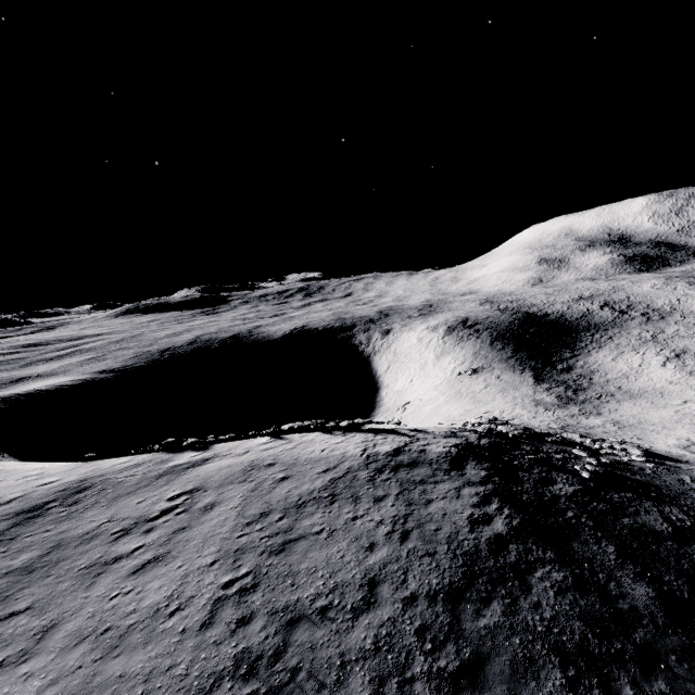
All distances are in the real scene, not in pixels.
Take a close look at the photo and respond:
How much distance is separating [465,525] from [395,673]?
17.7 feet

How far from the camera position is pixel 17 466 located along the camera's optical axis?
24.0m

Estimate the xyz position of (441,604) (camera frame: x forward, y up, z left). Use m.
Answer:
(8.84, -6.54, -2.39)

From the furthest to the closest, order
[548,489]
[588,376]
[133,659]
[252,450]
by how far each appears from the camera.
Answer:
[588,376], [252,450], [548,489], [133,659]

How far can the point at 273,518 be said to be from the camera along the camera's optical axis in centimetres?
1233

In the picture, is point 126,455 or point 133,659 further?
point 126,455

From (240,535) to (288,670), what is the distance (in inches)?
185

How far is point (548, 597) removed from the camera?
9.12 meters

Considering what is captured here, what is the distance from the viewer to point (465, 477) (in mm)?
15023

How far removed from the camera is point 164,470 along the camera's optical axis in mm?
16688

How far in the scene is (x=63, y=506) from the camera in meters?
14.4

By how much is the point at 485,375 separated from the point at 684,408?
2621 centimetres

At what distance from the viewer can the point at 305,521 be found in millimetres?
12070

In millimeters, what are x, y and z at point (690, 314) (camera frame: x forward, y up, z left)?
(69750, 6648, -68769)

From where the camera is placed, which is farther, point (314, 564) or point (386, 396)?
point (386, 396)

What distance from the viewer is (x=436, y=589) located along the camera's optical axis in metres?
9.27

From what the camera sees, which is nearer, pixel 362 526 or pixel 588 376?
pixel 362 526

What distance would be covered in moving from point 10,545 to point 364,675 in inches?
520

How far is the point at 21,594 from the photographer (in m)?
10.0

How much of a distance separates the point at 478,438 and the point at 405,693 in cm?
1574

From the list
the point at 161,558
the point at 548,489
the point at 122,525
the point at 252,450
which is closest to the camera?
the point at 161,558

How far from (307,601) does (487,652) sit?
14.2 feet

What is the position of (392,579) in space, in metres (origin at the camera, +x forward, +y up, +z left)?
(9.60, -6.41, -1.25)
